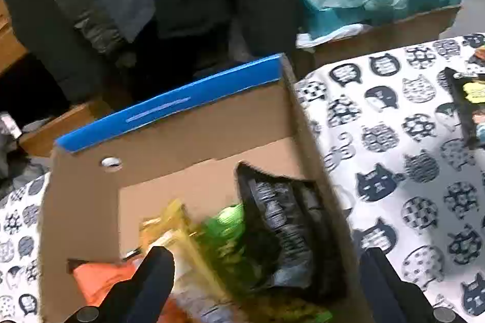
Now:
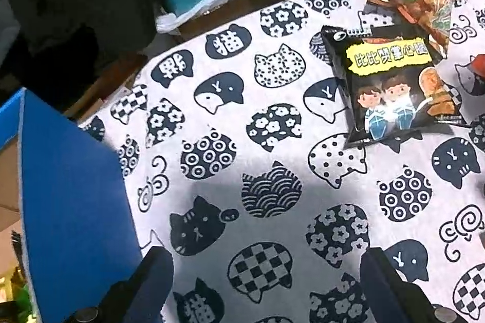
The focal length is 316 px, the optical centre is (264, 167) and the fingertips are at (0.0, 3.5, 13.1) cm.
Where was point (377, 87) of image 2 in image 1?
[483, 111]
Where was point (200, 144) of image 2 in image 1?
[374, 130]
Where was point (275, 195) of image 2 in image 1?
[424, 170]
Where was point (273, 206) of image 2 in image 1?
[423, 176]
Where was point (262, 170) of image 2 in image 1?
[414, 153]
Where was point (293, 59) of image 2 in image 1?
[427, 86]
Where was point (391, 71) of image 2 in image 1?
out of view
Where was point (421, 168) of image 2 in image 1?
out of view
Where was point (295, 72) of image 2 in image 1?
[429, 94]
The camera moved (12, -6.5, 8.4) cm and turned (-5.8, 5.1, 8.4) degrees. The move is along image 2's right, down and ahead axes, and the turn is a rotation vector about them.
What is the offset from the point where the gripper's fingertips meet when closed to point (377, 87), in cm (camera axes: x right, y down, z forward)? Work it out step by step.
In image 1: (483, 111)
Lens distortion: too large to triangulate
Depth by eye: about 20.1 cm
Right of the camera: about 7.8 cm
Down from the camera: about -5.5 cm
From the fingertips = (right, down, depth) - fingertips = (7.8, -5.5, 20.1) - (0.0, 3.5, 13.1) = (7.8, -9.0, 7.0) cm
Would the fingertips close on that exact spot? no
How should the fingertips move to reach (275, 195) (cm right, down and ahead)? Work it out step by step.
In image 1: (424, 170)
Lens distortion: too large to triangulate
Depth by eye: about 20.5 cm
Right of the camera = (x - centre x) * depth / focal length = (275 - 264) * 20.5 / 316 = 0.7 cm
Down from the camera = (y - centre y) * depth / focal length = (195 - 167) * 20.5 / 316 = 1.8 cm
From the fingertips = (right, down, depth) - fingertips = (0.7, 1.8, 20.5) - (0.0, 3.5, 13.1) = (0.7, -1.7, 7.4) cm
Would the fingertips close on that exact spot? no
